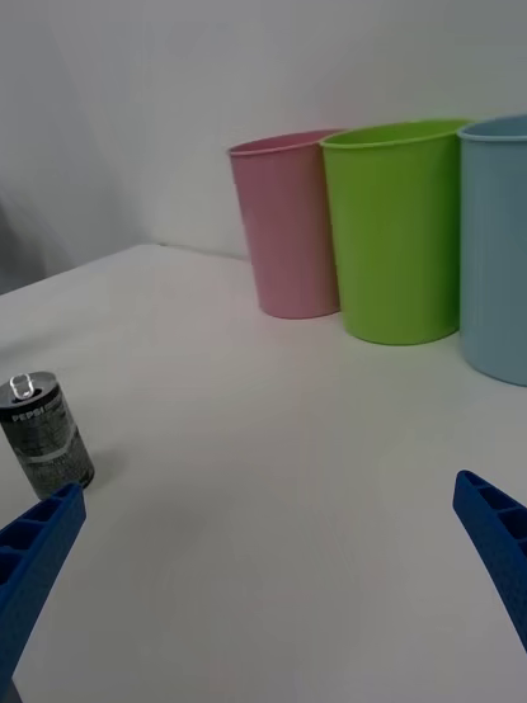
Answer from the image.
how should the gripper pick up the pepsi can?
close the jaws gently around its sides and keep it upright so it doesn't get dented or tip over.
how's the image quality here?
a bit soft and grainy, with dull lighting
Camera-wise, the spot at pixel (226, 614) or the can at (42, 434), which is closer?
Between the spot at pixel (226, 614) and the can at (42, 434), the one closer to the camera is the spot at pixel (226, 614).
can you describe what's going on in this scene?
a dark pepsi can stands on a white surface at the left, and three bins in pink, green and light blue are lined up toward the back right. two blue gripper fingers poke in from the lower left and right edges, and there's a plain pale wall behind.
